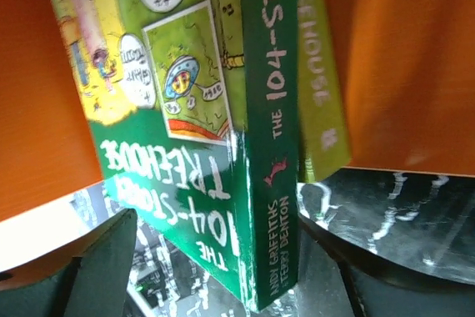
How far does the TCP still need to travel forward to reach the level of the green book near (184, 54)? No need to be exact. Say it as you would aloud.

eight millimetres

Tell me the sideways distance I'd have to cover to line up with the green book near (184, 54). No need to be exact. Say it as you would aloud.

left by seven millimetres

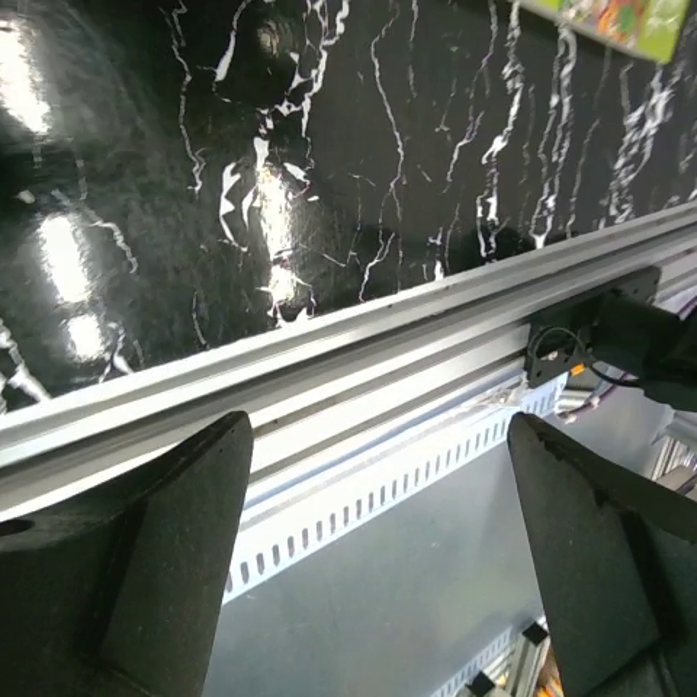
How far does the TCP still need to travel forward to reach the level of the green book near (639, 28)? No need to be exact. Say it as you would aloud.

three hundred two millimetres

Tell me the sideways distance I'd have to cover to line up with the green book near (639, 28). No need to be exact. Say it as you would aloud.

right by one hundred fifty-five millimetres

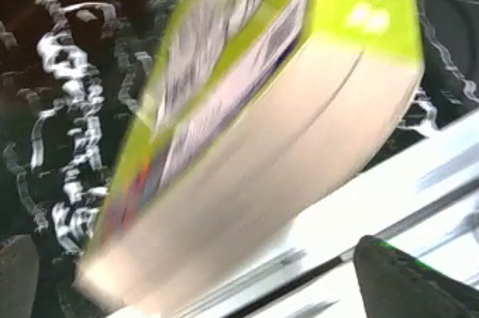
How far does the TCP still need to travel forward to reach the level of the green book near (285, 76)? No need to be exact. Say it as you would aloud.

nine millimetres

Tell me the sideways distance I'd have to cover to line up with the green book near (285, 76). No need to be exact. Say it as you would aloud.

right by eighteen millimetres

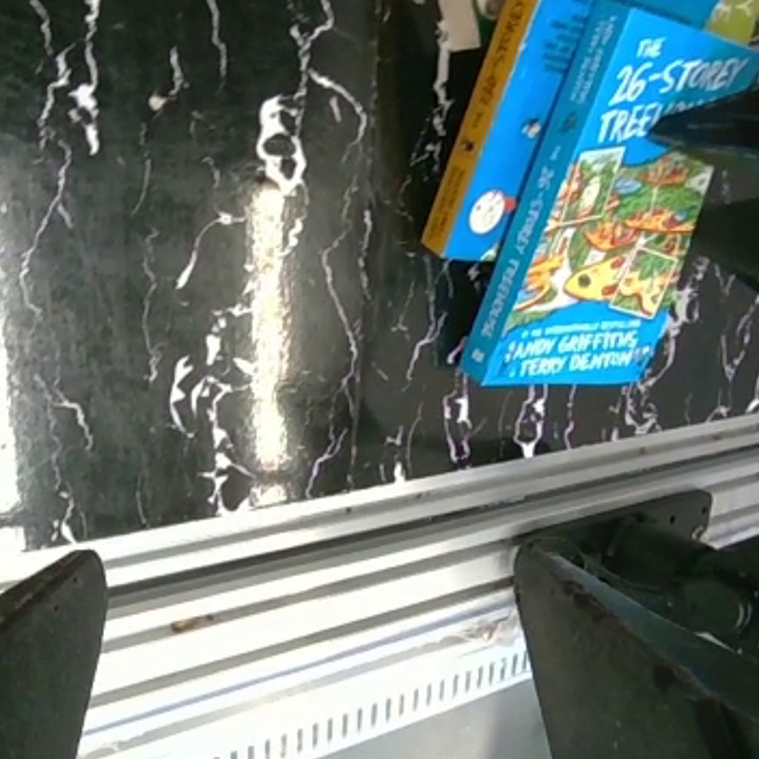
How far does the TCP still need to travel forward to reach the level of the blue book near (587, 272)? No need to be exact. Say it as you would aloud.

three hundred millimetres

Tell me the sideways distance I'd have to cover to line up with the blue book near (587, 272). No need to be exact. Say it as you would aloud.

right by one hundred forty-three millimetres

